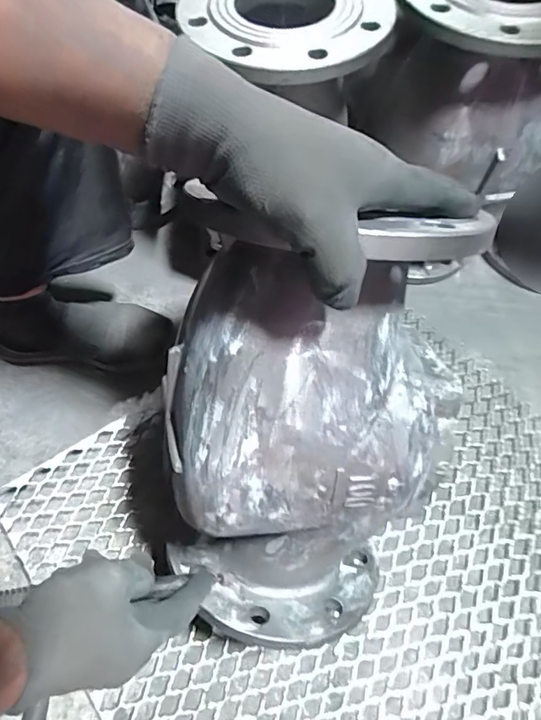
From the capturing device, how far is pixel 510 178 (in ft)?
2.033

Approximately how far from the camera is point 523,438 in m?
0.672

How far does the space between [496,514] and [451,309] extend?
11.59 inches

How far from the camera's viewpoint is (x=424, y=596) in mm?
583

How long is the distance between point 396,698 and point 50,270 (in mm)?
595

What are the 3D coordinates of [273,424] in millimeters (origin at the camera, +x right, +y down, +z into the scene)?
(0, 43, 334)

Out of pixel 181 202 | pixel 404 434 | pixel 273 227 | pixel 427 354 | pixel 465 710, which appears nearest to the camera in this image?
pixel 273 227

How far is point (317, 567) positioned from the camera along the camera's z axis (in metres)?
0.483

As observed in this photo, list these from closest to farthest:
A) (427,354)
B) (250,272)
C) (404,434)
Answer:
(250,272) < (404,434) < (427,354)

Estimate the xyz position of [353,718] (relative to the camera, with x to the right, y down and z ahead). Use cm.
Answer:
(8.0, 36.4, 52.5)

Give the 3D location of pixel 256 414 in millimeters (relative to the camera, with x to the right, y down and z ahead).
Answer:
(-11, 36, 331)

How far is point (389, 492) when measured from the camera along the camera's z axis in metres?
0.381

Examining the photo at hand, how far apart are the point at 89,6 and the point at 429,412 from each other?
33.5cm

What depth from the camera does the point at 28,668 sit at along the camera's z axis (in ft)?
0.959

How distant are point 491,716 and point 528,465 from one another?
0.905 ft

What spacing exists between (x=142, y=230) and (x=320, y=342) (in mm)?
586

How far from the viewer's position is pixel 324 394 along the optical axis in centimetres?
34.0

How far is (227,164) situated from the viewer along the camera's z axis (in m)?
0.246

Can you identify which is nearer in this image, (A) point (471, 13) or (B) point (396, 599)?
(A) point (471, 13)

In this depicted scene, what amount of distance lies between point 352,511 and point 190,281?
48.1 centimetres

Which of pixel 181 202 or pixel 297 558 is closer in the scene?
pixel 297 558

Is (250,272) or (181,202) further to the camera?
(181,202)

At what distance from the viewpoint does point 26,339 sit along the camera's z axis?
61.1 cm
